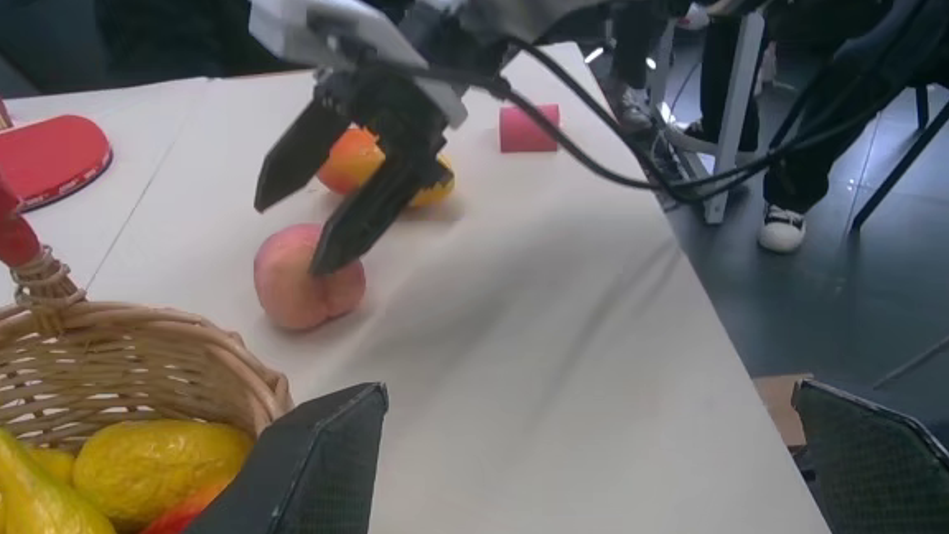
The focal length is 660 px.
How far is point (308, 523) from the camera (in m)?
0.068
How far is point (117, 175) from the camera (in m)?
0.552
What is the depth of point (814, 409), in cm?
9.6
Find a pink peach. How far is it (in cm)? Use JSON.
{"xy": [299, 302], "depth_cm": 35.2}
